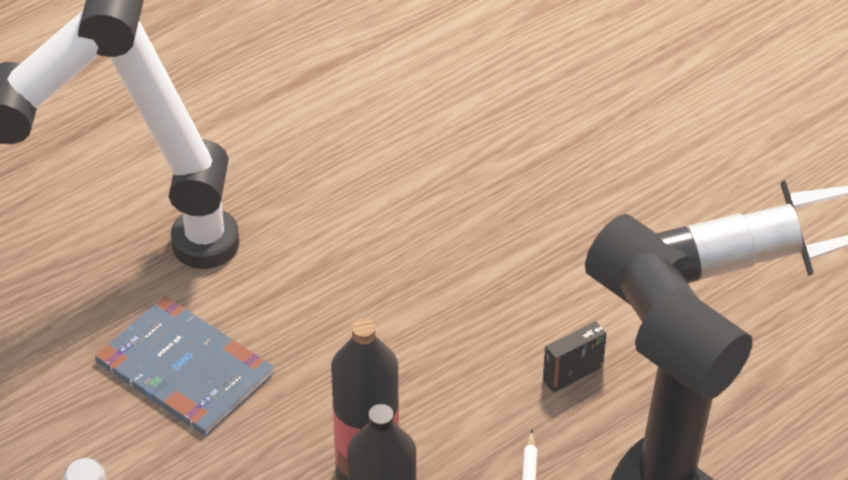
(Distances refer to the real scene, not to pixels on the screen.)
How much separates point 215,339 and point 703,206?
0.783 metres

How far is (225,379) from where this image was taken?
3094 mm

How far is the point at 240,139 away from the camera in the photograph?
3.441 meters

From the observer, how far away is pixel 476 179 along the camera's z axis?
338.4cm

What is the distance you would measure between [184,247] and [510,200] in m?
0.508

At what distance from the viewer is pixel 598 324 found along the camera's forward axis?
3.083 metres

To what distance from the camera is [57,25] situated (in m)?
3.621

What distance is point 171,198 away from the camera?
315.5 centimetres

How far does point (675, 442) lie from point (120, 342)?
0.877m

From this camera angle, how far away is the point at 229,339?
3144 millimetres

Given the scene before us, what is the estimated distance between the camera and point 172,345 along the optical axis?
3136 mm

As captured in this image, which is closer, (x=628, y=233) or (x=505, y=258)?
(x=628, y=233)

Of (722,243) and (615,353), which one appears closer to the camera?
(722,243)

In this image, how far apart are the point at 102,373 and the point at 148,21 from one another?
753 mm

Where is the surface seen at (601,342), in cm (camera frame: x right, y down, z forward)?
(25.1, 14.5, 308.2)

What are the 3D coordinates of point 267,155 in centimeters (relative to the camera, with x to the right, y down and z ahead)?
(-24.6, -13.3, 341.8)

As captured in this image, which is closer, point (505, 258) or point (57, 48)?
point (57, 48)
